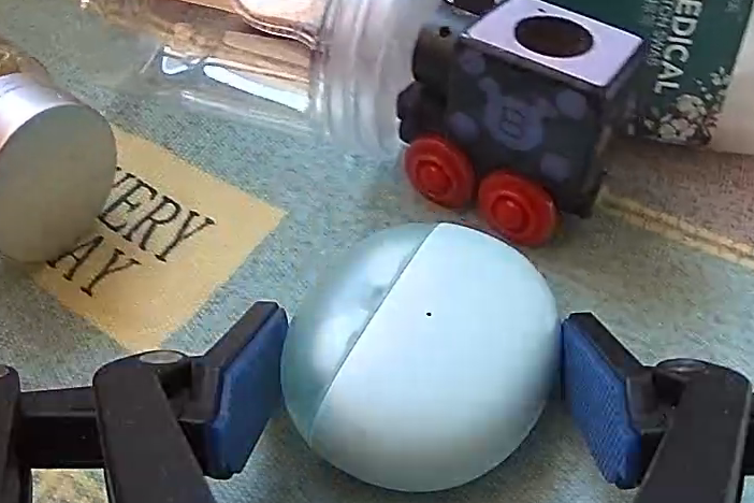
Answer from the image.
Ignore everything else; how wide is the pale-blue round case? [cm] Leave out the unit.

4.4

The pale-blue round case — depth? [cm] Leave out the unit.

12.4

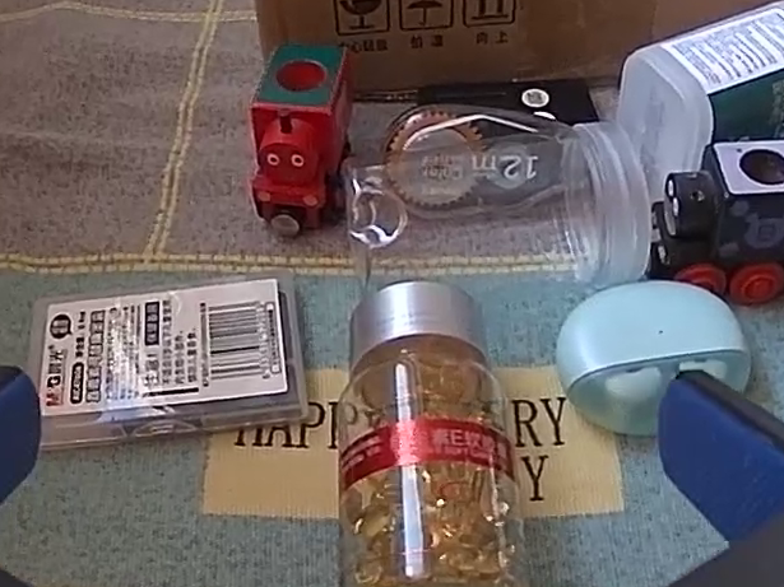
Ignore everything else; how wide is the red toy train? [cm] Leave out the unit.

3.3

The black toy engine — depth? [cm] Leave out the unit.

27.5

